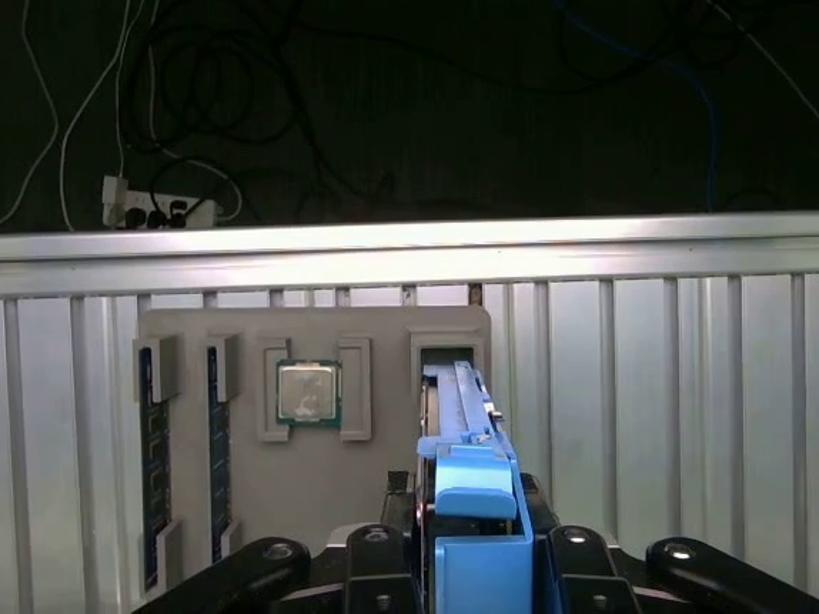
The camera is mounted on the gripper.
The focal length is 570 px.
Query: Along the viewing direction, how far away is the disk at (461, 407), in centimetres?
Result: 19.4 centimetres.
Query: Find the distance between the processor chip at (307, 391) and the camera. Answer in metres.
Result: 0.320 metres.
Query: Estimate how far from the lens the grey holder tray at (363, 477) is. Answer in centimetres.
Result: 33.4 centimetres.
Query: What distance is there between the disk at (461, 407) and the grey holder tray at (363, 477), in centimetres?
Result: 16.6 centimetres.
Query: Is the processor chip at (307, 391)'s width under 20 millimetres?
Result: No.
